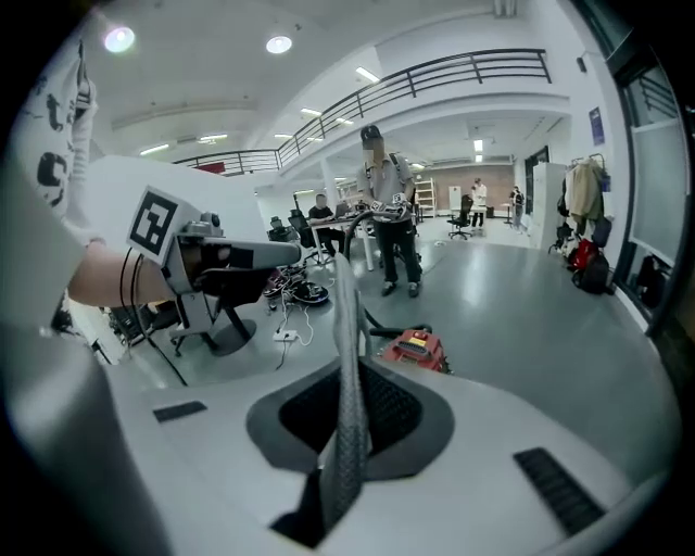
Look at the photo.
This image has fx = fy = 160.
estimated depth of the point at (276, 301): 7 feet
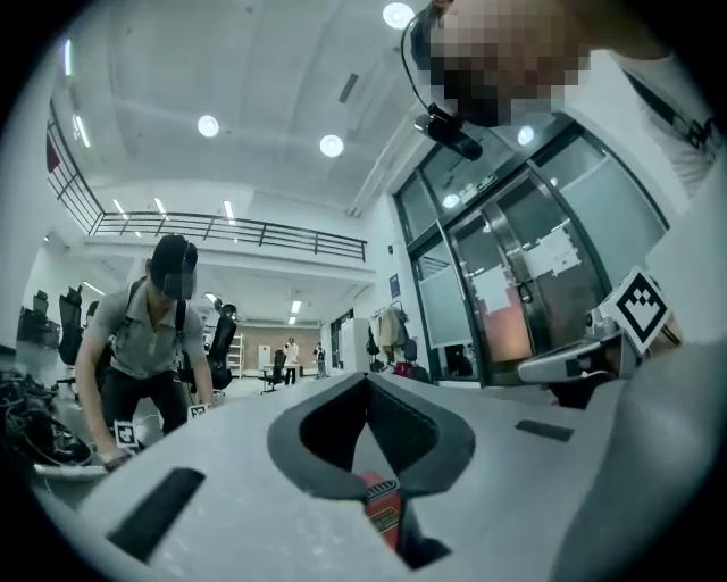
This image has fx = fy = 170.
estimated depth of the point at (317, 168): 14 feet
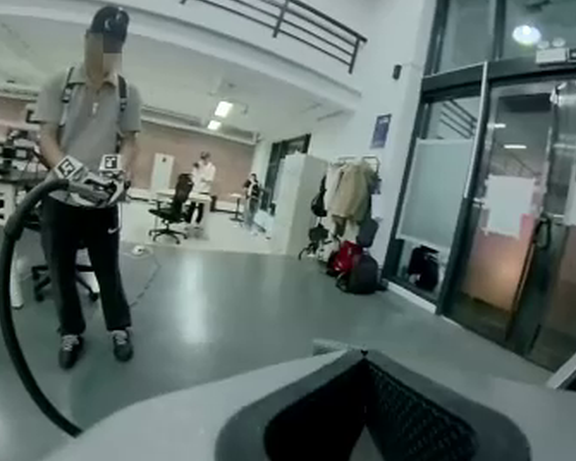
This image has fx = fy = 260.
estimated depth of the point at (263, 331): 6 feet
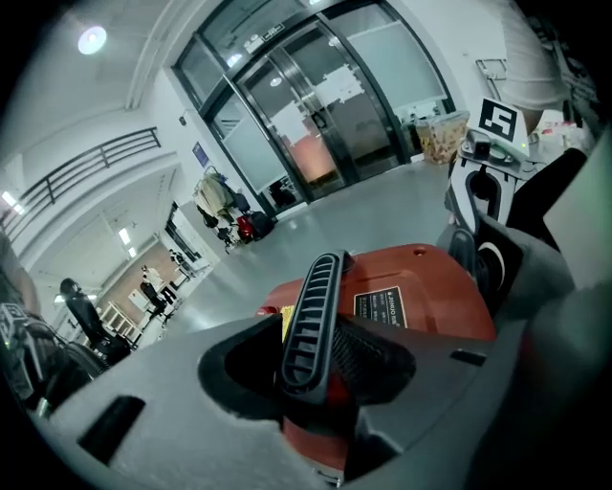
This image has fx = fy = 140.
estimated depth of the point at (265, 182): 9 feet
